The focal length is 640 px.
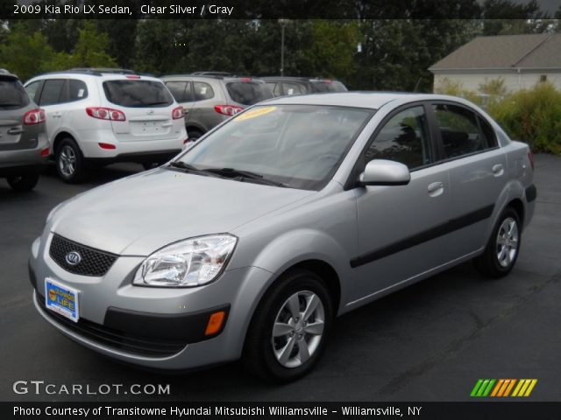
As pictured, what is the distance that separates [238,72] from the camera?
44344 millimetres

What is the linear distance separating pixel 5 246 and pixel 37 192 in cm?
312

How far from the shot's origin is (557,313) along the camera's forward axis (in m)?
4.84

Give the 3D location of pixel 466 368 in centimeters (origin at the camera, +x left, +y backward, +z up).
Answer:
(-112, -386, -96)

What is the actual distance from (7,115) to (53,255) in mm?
5439

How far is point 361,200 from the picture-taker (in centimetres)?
398

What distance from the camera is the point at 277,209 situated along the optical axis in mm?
3607

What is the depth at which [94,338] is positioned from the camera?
3.38 metres

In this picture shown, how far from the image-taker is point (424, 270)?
4.59 meters

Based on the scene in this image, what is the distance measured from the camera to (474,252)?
5.21 meters

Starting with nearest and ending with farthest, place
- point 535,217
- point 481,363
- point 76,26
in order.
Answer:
point 481,363, point 535,217, point 76,26

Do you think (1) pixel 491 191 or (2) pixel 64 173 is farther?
(2) pixel 64 173

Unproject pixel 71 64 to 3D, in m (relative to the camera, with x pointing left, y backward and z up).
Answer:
(8.11, -24.95, 5.66)

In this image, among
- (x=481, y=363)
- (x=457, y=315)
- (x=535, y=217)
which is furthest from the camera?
(x=535, y=217)

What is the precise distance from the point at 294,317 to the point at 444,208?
5.43 feet

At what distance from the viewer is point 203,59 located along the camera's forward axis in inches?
1738

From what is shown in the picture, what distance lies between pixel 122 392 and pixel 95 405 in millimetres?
180

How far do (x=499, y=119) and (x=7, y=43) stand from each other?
22565 mm

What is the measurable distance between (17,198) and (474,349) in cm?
690

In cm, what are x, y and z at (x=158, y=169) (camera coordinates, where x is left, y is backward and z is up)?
(90, -476, 30)

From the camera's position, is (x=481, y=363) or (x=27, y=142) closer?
(x=481, y=363)

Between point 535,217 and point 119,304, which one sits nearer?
point 119,304

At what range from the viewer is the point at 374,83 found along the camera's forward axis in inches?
2032
